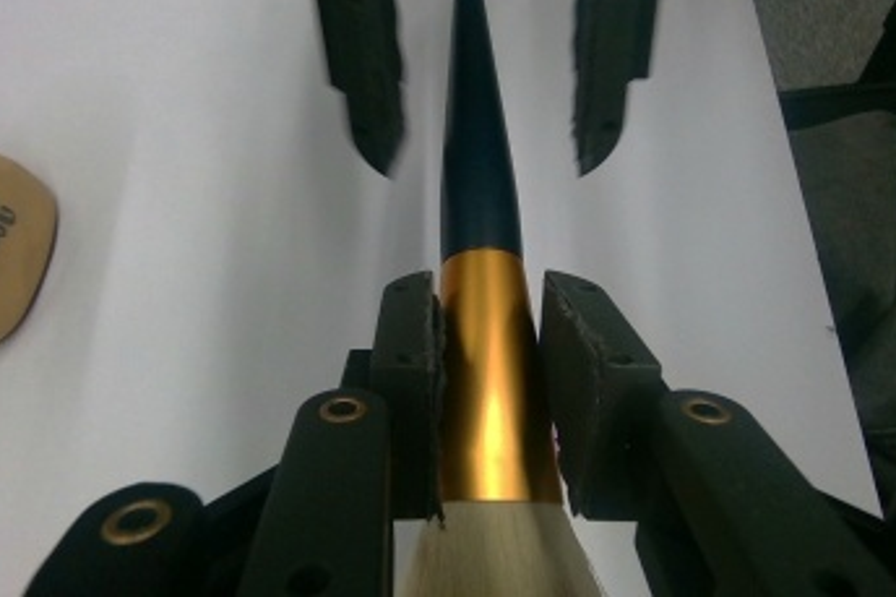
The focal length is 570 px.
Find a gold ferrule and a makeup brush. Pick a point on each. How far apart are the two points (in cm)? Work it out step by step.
Gold ferrule: at (498, 467), depth: about 7.9 cm
Makeup brush: at (498, 551), depth: about 7.2 cm
Difference across the image: about 0.9 cm
Depth difference = 7.9 - 7.2 = 0.7 cm
Distance = sqrt(difference across the image^2 + depth difference^2) = sqrt(0.9^2 + 0.7^2) = 1.1 cm
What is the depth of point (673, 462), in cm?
6.2
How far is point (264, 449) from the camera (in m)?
0.20
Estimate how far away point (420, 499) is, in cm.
7.5
